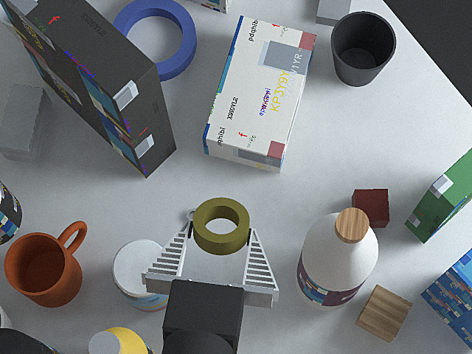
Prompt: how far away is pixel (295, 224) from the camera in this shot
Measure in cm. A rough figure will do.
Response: 118 centimeters

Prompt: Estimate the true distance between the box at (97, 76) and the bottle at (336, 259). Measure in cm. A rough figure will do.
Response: 29 centimeters

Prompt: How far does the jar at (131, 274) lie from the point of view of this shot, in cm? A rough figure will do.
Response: 104 centimeters

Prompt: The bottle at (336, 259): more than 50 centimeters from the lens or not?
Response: yes

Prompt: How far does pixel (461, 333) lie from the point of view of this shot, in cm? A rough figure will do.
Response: 112 centimeters

